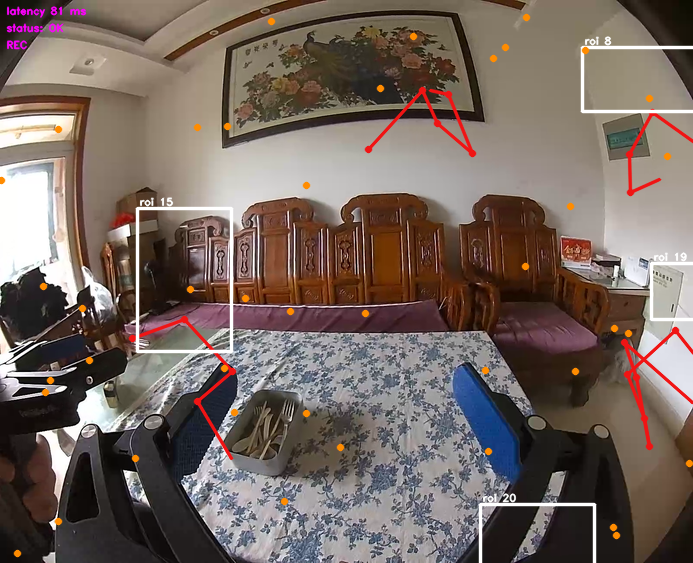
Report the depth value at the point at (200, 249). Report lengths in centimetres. 183 cm.
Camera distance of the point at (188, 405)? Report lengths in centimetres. 8 cm.
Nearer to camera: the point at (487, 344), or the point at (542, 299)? The point at (487, 344).
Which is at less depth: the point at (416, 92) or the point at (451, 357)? The point at (451, 357).
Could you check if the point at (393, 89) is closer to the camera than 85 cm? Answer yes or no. No.
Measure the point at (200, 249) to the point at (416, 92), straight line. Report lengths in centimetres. 189 cm.
